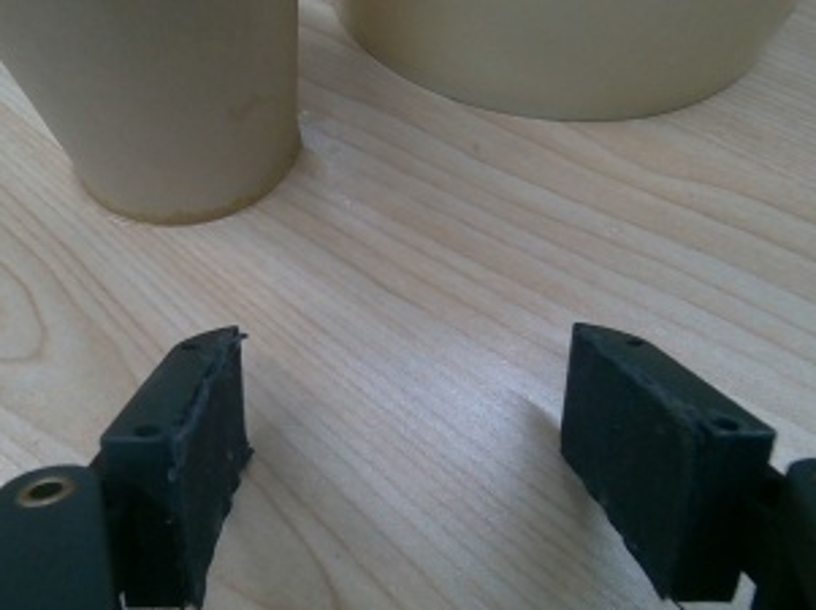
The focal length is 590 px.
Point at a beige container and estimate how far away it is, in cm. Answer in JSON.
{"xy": [565, 61], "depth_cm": 13.8}
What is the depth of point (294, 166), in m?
0.144
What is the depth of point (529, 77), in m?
0.143
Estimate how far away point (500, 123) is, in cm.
15.1
